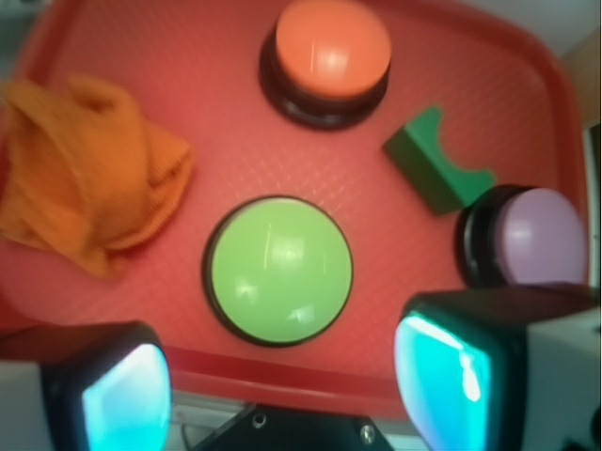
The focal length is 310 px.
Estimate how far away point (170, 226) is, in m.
0.18
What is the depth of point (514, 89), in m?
0.23
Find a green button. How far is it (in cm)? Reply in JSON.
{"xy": [278, 268], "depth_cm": 15.0}
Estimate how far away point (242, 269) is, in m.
0.15
